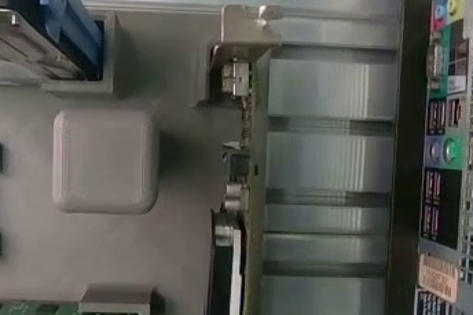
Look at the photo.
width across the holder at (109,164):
2.9 cm
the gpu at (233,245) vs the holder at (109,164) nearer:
The holder
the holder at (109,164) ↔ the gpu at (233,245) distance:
8.5 cm
